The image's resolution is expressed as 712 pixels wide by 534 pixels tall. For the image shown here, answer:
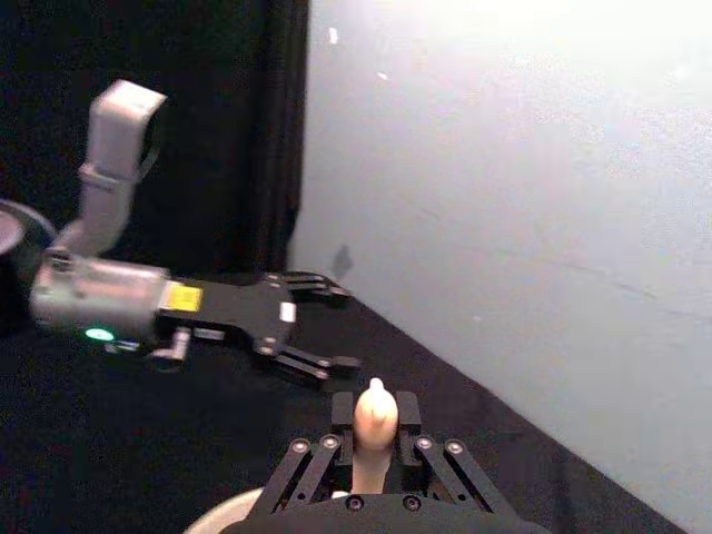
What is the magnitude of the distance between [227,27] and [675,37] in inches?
29.74

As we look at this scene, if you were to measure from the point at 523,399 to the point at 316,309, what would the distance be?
34.0 centimetres

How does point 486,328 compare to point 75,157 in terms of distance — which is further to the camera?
point 75,157

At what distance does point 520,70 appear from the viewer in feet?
1.563

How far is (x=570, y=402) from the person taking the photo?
0.445 m

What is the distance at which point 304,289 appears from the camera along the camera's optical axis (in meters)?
0.372

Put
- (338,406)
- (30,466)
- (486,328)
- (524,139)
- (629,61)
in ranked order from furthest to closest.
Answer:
(486,328), (524,139), (629,61), (30,466), (338,406)

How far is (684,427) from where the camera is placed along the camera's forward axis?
0.360m

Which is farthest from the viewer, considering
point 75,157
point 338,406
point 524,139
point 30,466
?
point 75,157

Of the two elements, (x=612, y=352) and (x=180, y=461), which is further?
(x=612, y=352)

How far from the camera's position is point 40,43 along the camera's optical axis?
718 mm

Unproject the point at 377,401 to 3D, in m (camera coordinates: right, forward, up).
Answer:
(0.008, 0.146, -0.045)

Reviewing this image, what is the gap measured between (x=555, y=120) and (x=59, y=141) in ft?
2.625

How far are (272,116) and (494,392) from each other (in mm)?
678

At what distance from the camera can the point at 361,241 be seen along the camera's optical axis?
76.3 centimetres

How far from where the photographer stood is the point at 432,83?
59.2cm

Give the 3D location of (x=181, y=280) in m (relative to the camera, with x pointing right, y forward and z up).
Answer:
(-0.133, 0.337, -0.011)

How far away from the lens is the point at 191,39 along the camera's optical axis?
0.818 metres

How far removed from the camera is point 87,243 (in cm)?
27.3

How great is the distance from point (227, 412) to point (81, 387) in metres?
0.146

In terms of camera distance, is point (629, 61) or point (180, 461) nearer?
point (180, 461)

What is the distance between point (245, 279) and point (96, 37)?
0.490m

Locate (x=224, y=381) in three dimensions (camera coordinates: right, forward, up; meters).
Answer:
(-0.140, 0.473, -0.123)
